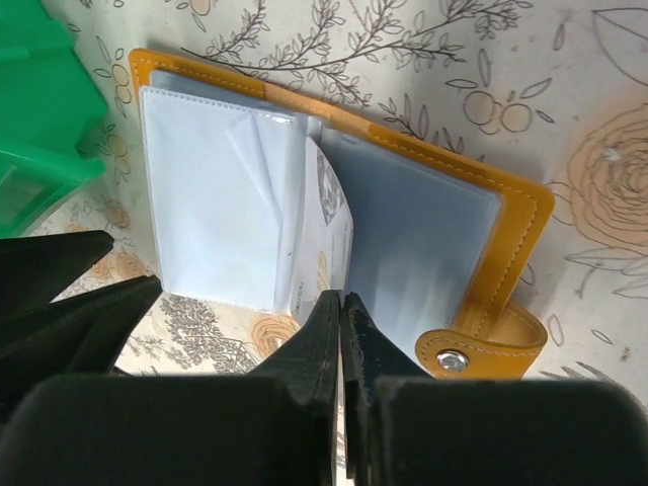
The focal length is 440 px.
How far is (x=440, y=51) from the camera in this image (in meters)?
0.121

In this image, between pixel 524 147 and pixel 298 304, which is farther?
pixel 298 304

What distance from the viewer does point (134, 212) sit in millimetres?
232

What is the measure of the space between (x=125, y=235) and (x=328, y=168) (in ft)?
0.495

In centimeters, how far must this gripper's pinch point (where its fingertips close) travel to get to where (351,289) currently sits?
2.4

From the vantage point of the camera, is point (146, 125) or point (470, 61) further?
point (146, 125)

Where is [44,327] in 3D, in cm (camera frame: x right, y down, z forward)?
(-10.9, 3.3, 17.4)

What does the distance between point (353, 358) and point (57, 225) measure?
0.263 meters

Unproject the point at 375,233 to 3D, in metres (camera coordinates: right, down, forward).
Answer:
(0.019, -0.003, 0.157)

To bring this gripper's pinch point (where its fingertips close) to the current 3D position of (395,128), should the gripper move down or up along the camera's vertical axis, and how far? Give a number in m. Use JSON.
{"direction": "up", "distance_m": 0.056}

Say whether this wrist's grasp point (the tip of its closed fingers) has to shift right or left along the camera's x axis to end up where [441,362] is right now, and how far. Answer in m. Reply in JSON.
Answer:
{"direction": "right", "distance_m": 0.033}

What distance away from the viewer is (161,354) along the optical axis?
29.8 centimetres

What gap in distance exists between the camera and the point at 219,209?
17.6cm

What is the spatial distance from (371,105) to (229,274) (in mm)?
96

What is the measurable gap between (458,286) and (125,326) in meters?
0.158

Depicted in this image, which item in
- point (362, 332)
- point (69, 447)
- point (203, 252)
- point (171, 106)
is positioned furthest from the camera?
point (203, 252)

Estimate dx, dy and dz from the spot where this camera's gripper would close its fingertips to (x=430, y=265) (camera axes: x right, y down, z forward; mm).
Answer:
(31, -12, 3)

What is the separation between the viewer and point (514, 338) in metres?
0.144

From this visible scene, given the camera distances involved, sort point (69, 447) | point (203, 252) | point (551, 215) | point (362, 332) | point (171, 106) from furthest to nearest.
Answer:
point (203, 252)
point (171, 106)
point (551, 215)
point (362, 332)
point (69, 447)

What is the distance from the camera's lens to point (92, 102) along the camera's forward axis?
0.195 meters

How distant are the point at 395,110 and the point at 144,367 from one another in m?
0.273

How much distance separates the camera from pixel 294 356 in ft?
0.294

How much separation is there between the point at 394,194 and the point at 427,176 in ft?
0.045

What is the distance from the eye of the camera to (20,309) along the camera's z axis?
0.732ft

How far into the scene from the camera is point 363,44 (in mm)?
131

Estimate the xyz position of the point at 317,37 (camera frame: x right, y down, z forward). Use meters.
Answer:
(-0.002, -0.064, 0.137)

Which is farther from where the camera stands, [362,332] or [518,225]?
[518,225]
